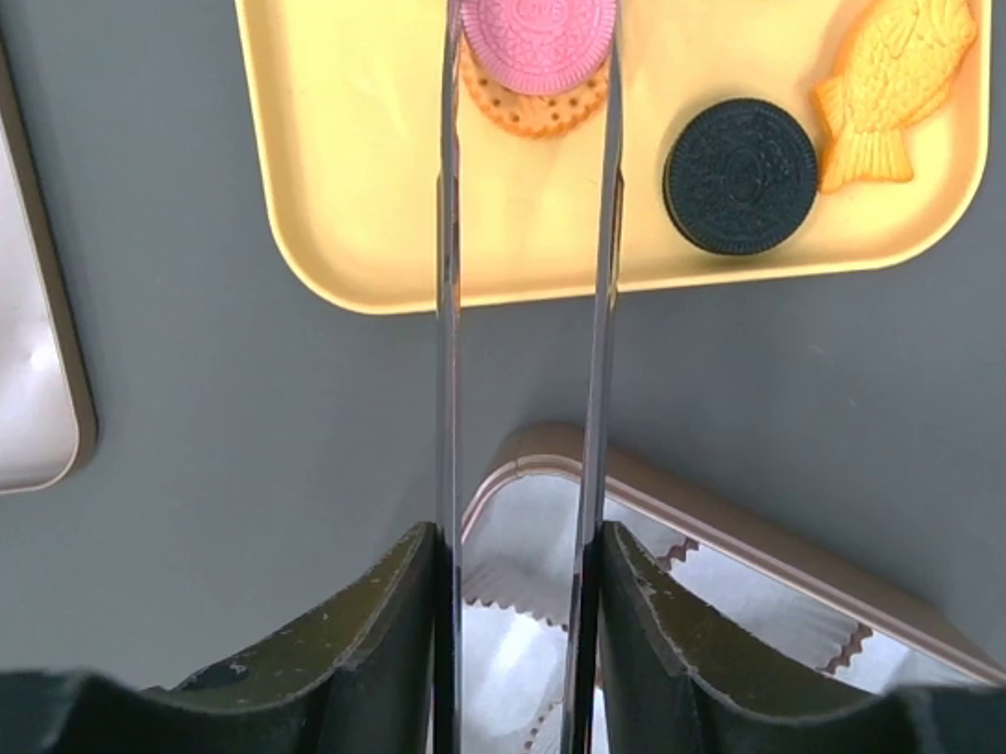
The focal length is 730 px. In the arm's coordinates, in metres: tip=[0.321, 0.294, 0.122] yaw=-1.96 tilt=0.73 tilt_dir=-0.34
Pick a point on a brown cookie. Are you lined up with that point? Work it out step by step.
Brown cookie: at (535, 104)
Where the gripper would land if lowered vertically: (529, 487)
Gap right in the picture ≈ -0.001 m
Gap up in the picture ≈ 0.111 m
Picture right, in the arm's axes = (cos(yaw), sin(yaw)) = (cos(-1.96), sin(-1.96)) = (-0.379, -0.925)
Picture up, in the arm's axes = (-sin(yaw), cos(yaw)) = (0.925, -0.379)
Move = gap right × picture right + gap up × picture up = -0.001 × (-0.379, -0.925) + 0.111 × (0.925, -0.379) = (0.103, -0.041) m
Goal = tip + move = (0.321, 0.294) + (0.103, -0.041) = (0.424, 0.253) m
Length of the move = √(0.103² + (-0.041)²) = 0.111 m
Lined up (within 0.02 m)? 0.111 ≥ 0.02, so no
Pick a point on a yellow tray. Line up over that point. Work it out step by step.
Yellow tray: at (503, 231)
Where the gripper would land if lowered vertically: (529, 487)
Gap right in the picture ≈ -0.012 m
Gap up in the picture ≈ 0.074 m
Picture right, in the arm's axes = (cos(yaw), sin(yaw)) = (cos(-1.96), sin(-1.96)) = (-0.379, -0.925)
Picture up, in the arm's axes = (-sin(yaw), cos(yaw)) = (0.925, -0.379)
Move = gap right × picture right + gap up × picture up = -0.012 × (-0.379, -0.925) + 0.074 × (0.925, -0.379) = (0.073, -0.017) m
Goal = tip + move = (0.321, 0.294) + (0.073, -0.017) = (0.394, 0.277) m
Length of the move = √(0.073² + (-0.017)²) = 0.075 m
Already lined up (within 0.02 m)? 0.075 ≥ 0.02, so no
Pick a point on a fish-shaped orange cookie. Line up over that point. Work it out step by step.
Fish-shaped orange cookie: at (894, 84)
Where the gripper would land if lowered vertically: (529, 487)
Gap right in the picture ≈ 0.103 m
Gap up in the picture ≈ 0.115 m
Picture right, in the arm's axes = (cos(yaw), sin(yaw)) = (cos(-1.96), sin(-1.96)) = (-0.379, -0.925)
Picture up, in the arm's axes = (-sin(yaw), cos(yaw)) = (0.925, -0.379)
Move = gap right × picture right + gap up × picture up = 0.103 × (-0.379, -0.925) + 0.115 × (0.925, -0.379) = (0.067, -0.139) m
Goal = tip + move = (0.321, 0.294) + (0.067, -0.139) = (0.388, 0.155) m
Length of the move = √(0.067² + (-0.139)²) = 0.154 m
Already lined up (within 0.02 m)? 0.154 ≥ 0.02, so no
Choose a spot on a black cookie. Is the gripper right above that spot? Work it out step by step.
Black cookie: at (740, 174)
Where the gripper would land if lowered vertically: (529, 487)
Gap right in the picture ≈ 0.061 m
Gap up in the picture ≈ 0.090 m
Picture right, in the arm's axes = (cos(yaw), sin(yaw)) = (cos(-1.96), sin(-1.96)) = (-0.379, -0.925)
Picture up, in the arm's axes = (-sin(yaw), cos(yaw)) = (0.925, -0.379)
Move = gap right × picture right + gap up × picture up = 0.061 × (-0.379, -0.925) + 0.090 × (0.925, -0.379) = (0.060, -0.091) m
Goal = tip + move = (0.321, 0.294) + (0.060, -0.091) = (0.381, 0.203) m
Length of the move = √(0.060² + (-0.091)²) = 0.109 m
Lined up (within 0.02 m)? 0.109 ≥ 0.02, so no
